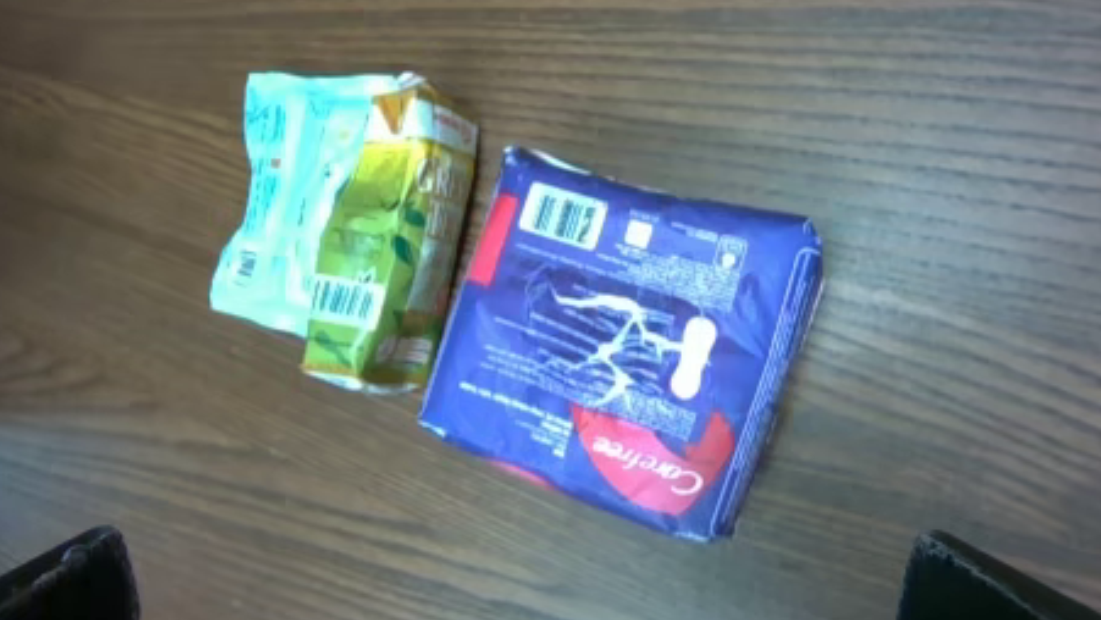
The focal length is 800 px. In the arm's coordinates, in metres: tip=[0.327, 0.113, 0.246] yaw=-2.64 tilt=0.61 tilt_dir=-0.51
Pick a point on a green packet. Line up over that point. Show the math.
Green packet: at (338, 257)
Where the gripper would land: (706, 422)
Offset right in the image ≈ -0.157 m
Offset up in the image ≈ 0.065 m
Image right, in the arm's axes = (cos(yaw), sin(yaw)) = (cos(-2.64), sin(-2.64)) = (-0.877, -0.481)
Image up, in the arm's axes = (-sin(yaw), cos(yaw)) = (0.481, -0.877)
Move = offset right × image right + offset up × image up = -0.157 × (-0.877, -0.481) + 0.065 × (0.481, -0.877) = (0.169, 0.019) m
Target = tip + move = (0.327, 0.113) + (0.169, 0.019) = (0.496, 0.132) m
Length of the move = √(0.169² + 0.019²) = 0.170 m
Lined up before moving (within 0.02 m)? 0.170 ≥ 0.02, so no
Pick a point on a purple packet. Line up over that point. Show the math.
Purple packet: at (635, 299)
Where the gripper would land: (706, 422)
Offset right in the image ≈ -0.025 m
Offset up in the image ≈ 0.044 m
Image right, in the arm's axes = (cos(yaw), sin(yaw)) = (cos(-2.64), sin(-2.64)) = (-0.877, -0.481)
Image up, in the arm's axes = (-sin(yaw), cos(yaw)) = (0.481, -0.877)
Move = offset right × image right + offset up × image up = -0.025 × (-0.877, -0.481) + 0.044 × (0.481, -0.877) = (0.043, -0.027) m
Target = tip + move = (0.327, 0.113) + (0.043, -0.027) = (0.370, 0.086) m
Length of the move = √(0.043² + (-0.027)²) = 0.051 m
Lined up before moving (within 0.02 m)? 0.051 ≥ 0.02, so no
